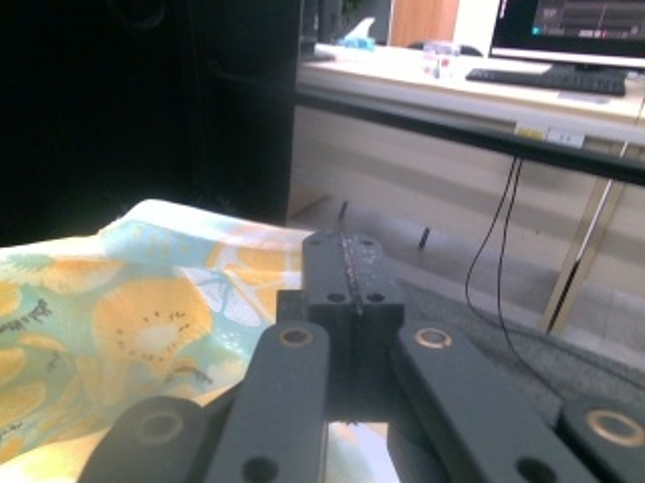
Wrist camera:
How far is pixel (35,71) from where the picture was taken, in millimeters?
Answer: Around 1118 mm.
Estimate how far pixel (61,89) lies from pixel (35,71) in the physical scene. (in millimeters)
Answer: Around 81 mm.
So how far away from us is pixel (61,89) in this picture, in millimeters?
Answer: Around 1189 mm.
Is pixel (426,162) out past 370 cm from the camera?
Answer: No.
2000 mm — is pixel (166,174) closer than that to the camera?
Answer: Yes.
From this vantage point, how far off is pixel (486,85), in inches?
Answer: Around 54 in.
